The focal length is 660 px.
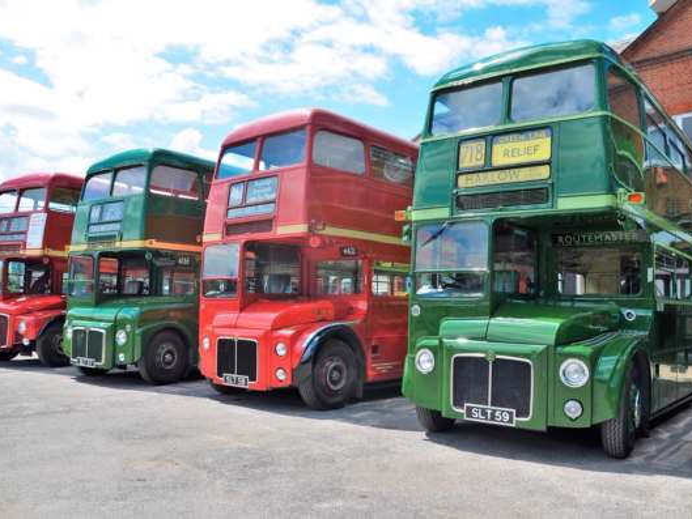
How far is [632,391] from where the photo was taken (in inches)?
233

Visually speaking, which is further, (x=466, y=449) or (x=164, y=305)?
(x=164, y=305)

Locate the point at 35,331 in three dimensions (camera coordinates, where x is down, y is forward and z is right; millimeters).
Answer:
(1413, 12954, -6088)

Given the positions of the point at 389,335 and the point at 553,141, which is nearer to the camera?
the point at 553,141

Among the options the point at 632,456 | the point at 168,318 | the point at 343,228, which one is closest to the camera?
the point at 632,456

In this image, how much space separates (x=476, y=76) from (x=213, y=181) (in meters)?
4.45

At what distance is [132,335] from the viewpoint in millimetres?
10404

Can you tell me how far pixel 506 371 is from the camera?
5729 millimetres

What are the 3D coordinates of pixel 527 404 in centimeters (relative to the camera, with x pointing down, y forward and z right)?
(124, 561, 155)

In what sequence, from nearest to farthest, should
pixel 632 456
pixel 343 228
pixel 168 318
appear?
pixel 632 456, pixel 343 228, pixel 168 318

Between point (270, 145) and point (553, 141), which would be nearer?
point (553, 141)

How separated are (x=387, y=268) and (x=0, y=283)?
31.1 feet

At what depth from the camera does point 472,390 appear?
5.89 meters

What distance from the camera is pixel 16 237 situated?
552 inches

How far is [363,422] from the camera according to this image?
290 inches

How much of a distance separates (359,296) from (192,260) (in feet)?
12.2

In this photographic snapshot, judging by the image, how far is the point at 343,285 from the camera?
9.40 metres

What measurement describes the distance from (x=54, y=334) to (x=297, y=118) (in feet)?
25.2

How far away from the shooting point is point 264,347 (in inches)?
320

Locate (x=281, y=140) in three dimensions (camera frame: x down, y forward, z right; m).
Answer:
(-1.61, 8.93, -0.87)

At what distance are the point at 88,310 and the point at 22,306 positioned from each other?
2.84 meters

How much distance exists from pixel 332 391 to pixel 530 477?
12.1ft

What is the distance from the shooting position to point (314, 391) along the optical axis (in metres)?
8.08
